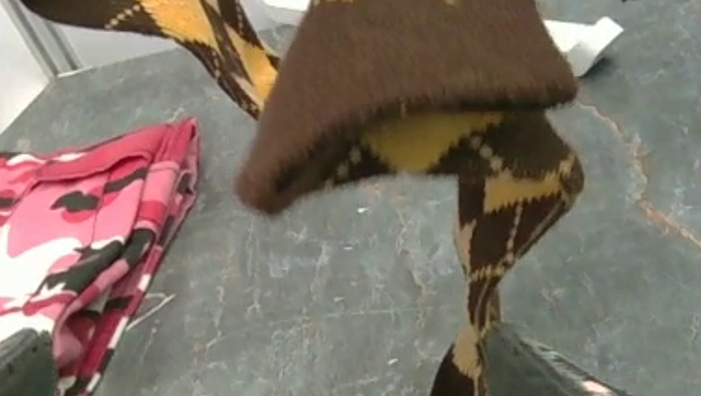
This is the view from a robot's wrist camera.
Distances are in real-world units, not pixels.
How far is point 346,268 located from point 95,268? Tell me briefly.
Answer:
I get 14.4 centimeters.
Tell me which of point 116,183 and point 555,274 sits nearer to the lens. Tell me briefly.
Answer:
Point 555,274 is closest.
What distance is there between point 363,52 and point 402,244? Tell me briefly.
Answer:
Around 31.2 centimeters.
